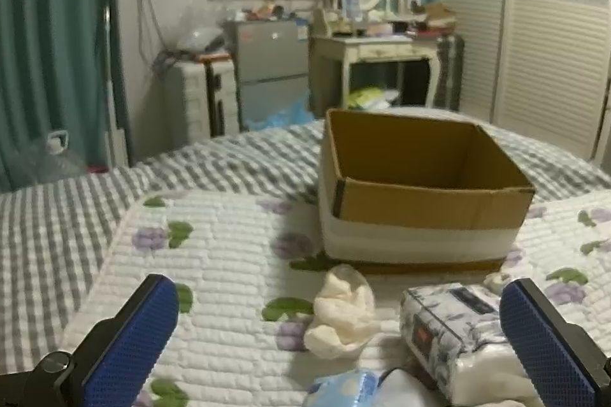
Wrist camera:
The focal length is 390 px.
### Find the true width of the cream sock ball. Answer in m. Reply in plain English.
Looks like 0.056 m.

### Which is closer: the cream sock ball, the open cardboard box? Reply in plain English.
The cream sock ball, I think.

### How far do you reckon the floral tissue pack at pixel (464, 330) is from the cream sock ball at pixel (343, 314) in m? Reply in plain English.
My estimate is 0.100 m.

